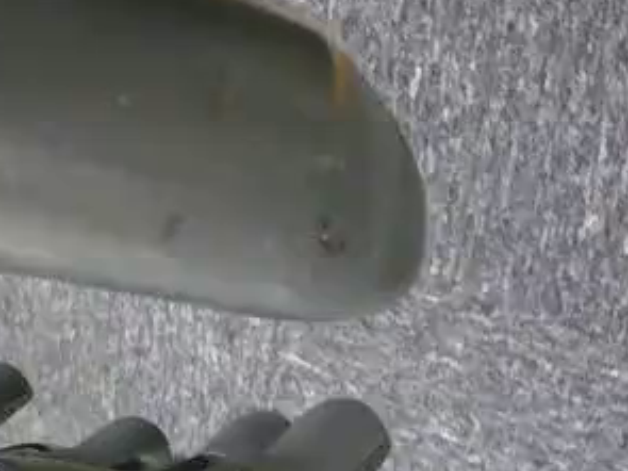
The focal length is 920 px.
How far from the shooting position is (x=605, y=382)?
683 mm

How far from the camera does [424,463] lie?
795mm

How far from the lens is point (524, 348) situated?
2.333 feet

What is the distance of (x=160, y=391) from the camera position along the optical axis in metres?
0.982

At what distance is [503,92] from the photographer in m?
0.667

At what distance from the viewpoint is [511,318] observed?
71.1 centimetres

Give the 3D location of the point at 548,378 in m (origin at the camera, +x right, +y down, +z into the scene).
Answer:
(0.161, 0.101, 0.708)

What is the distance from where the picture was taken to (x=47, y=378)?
43.48 inches

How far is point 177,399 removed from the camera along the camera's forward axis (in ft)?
3.169

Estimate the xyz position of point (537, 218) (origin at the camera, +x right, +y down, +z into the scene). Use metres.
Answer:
(0.148, -0.013, 0.677)

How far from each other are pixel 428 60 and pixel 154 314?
0.413 m

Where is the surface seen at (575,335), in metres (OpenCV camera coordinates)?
(0.174, 0.068, 0.685)

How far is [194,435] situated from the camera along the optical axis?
967 millimetres

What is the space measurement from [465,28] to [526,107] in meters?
0.069

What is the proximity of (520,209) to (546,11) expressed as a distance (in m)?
0.137
